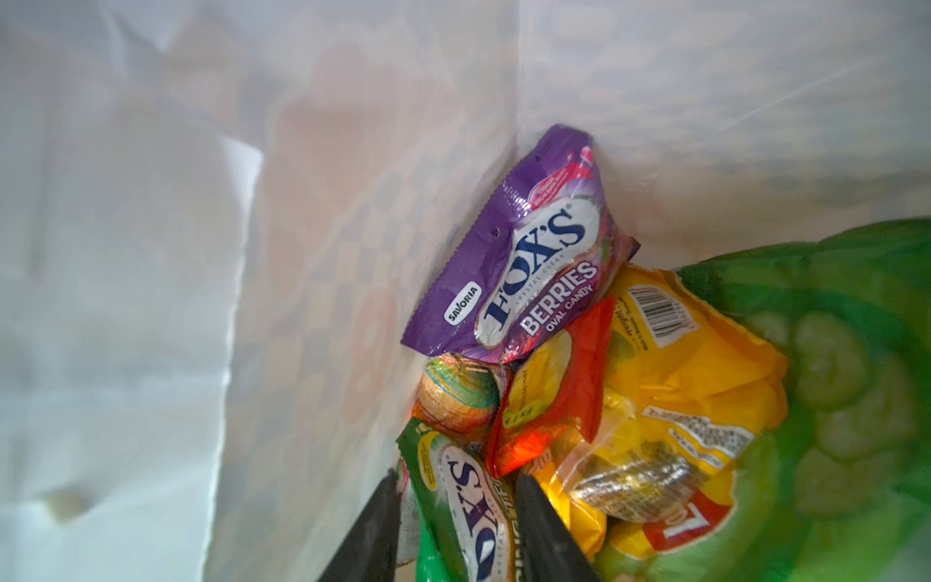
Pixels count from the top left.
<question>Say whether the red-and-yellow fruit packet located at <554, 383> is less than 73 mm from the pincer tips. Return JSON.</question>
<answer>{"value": false}</answer>
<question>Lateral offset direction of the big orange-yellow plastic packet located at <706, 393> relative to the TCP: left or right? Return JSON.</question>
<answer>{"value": "right"}</answer>
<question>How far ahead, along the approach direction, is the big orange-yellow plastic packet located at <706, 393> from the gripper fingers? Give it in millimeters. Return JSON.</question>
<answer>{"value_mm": 55}</answer>
